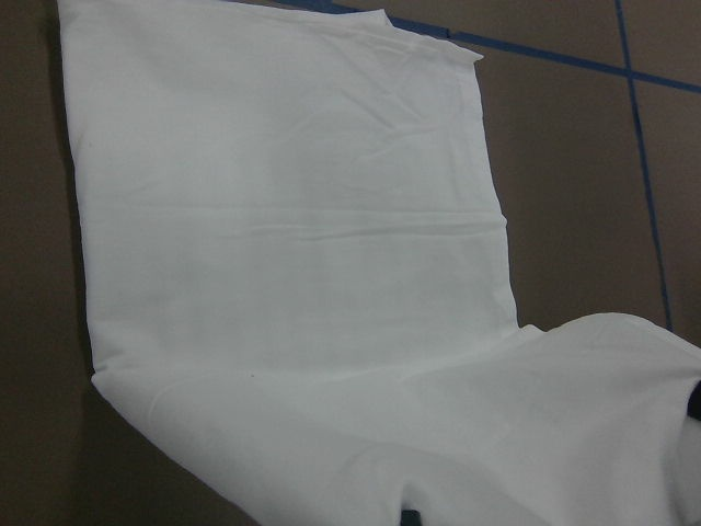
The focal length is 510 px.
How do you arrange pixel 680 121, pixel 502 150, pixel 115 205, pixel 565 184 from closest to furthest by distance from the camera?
1. pixel 115 205
2. pixel 502 150
3. pixel 565 184
4. pixel 680 121

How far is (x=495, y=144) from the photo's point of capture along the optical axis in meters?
0.49

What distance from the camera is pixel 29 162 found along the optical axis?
1.016 ft

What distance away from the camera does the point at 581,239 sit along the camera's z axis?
20.66 inches

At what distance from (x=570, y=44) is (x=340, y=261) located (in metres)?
0.38

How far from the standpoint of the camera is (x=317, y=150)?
1.304 feet

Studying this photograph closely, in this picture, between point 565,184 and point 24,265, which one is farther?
point 565,184

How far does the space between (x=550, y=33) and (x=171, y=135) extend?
1.384 ft

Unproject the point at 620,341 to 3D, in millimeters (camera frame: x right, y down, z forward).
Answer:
(232, 65, 439)

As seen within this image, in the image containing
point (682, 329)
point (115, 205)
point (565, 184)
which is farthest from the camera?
point (682, 329)

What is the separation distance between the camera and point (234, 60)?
0.38 m

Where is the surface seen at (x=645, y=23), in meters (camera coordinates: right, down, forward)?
(0.368, -0.303, 0.633)

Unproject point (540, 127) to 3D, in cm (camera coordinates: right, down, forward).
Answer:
(19.3, -14.1, 51.9)

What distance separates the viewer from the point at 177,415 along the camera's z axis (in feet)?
0.88

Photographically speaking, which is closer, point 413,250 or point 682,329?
point 413,250

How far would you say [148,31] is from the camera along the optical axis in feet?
1.15

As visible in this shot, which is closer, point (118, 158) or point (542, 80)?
point (118, 158)

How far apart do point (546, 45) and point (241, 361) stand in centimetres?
45.3

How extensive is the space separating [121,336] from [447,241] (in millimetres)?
269

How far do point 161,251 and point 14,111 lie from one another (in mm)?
120

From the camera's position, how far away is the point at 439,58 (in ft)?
1.53

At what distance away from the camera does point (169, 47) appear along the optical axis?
1.166ft

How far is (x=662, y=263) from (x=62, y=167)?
1.972ft
